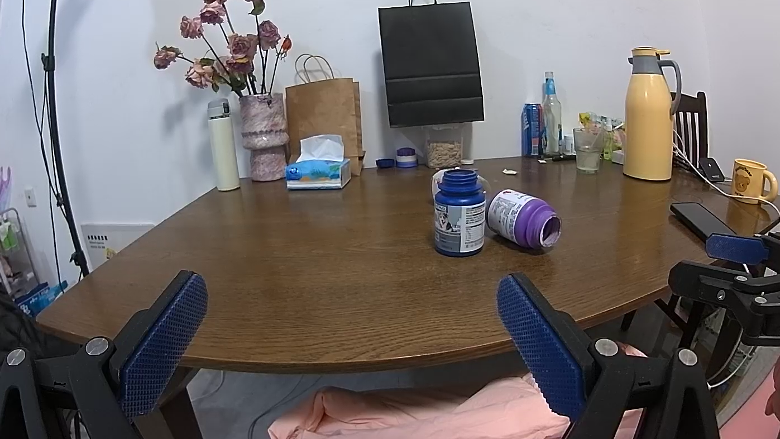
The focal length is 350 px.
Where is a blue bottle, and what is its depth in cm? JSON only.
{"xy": [460, 202], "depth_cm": 37.9}
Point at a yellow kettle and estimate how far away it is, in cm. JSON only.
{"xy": [643, 121], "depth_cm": 55.9}
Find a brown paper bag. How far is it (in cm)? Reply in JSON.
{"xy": [317, 106], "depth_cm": 92.4}
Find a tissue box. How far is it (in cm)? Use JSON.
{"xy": [302, 174], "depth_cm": 78.0}
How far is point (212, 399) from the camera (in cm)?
79.5
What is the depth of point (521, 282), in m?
0.10
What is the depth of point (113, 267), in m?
0.41
